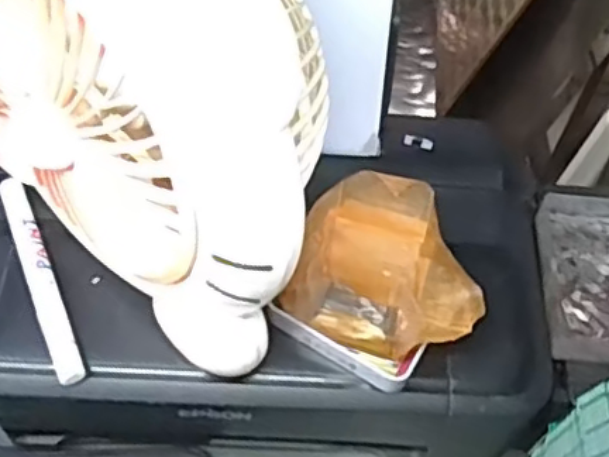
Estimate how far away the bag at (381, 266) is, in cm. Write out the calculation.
Edge pixels: (303, 242), (486, 308)
True size ≈ 11.5 cm
Size in pixels = √((486 - 303)² + (308 - 242)²) = 195 px
Focal length ≈ 780 px
Depth = focal length × true size / size in pixels = 780 × 11.5 / 195 = 46.0 cm
